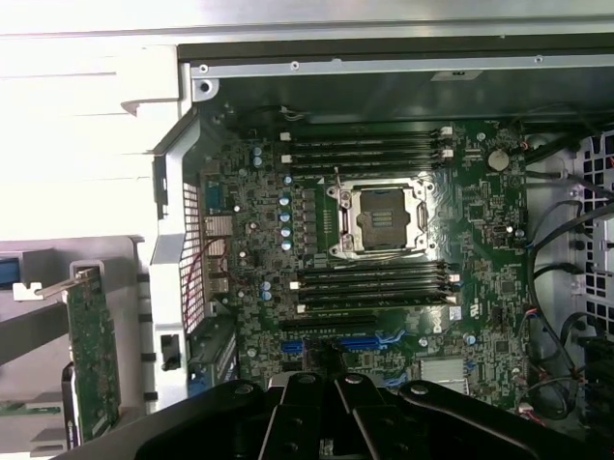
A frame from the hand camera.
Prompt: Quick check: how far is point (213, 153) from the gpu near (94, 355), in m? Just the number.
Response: 0.198

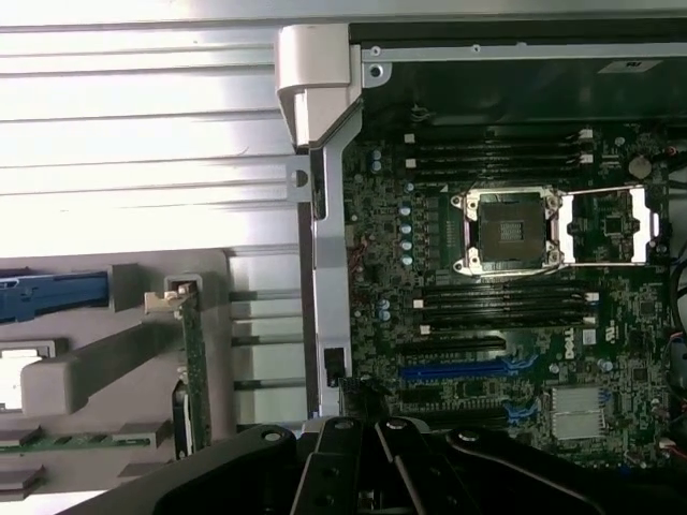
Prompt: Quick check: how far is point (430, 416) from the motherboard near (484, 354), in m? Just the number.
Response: 0.071

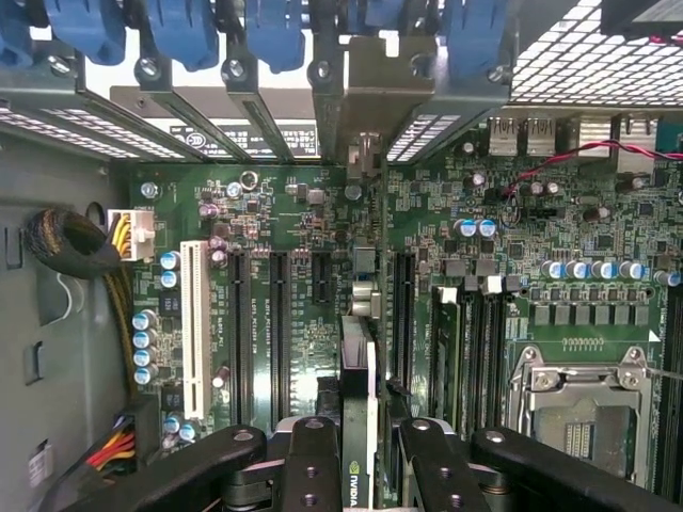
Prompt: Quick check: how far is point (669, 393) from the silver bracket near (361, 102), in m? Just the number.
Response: 0.230

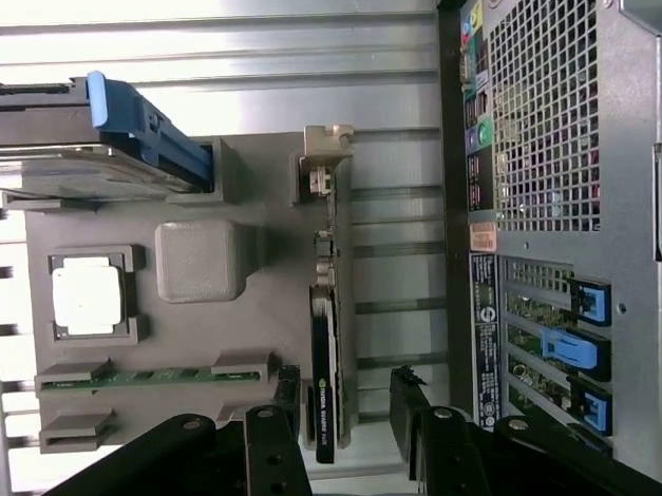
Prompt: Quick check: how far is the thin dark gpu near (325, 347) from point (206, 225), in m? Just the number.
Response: 0.100

